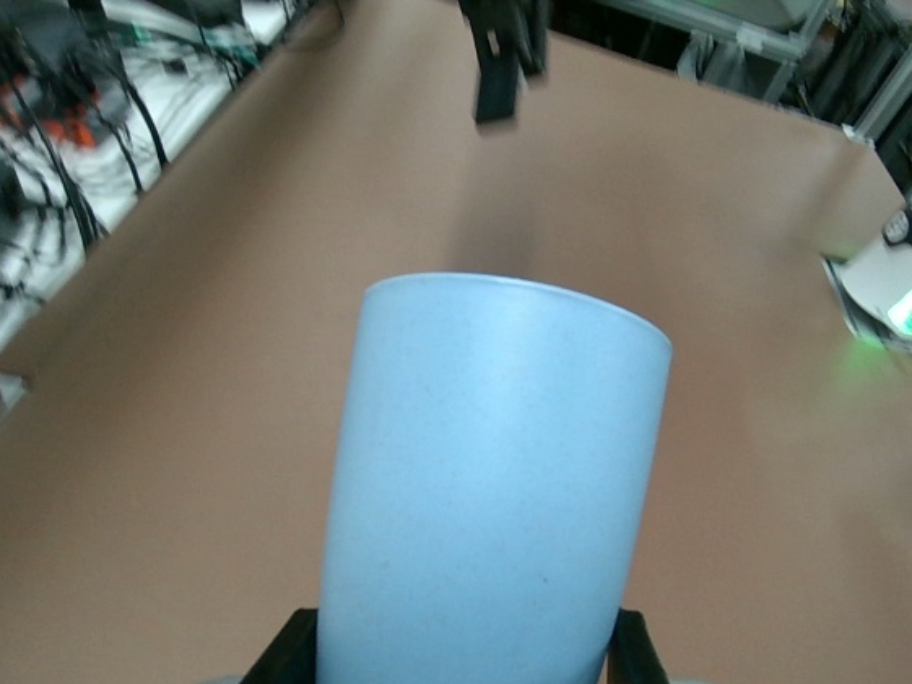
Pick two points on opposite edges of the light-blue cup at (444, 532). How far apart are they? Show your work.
True span ≈ 6.5 cm
Opposite edges: (330, 513), (629, 563)
Apparent span = √((629 − 330)² + (563 − 513)²) = 303 px
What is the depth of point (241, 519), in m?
0.49
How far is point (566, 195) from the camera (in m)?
0.93
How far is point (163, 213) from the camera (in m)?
0.69
